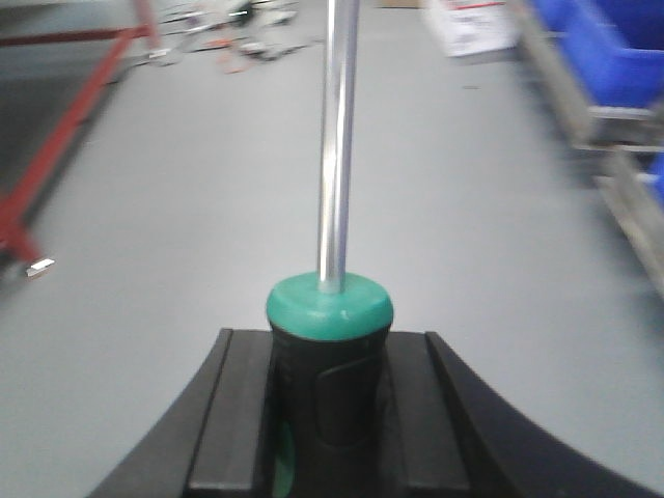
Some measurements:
estimated 3D distance, point (x=184, y=167) to point (x=31, y=85) ... 96 cm
distance from camera to point (x=254, y=241) ... 161 cm
point (x=184, y=167) range from camera ... 189 cm
measured depth of point (x=637, y=446) ... 112 cm
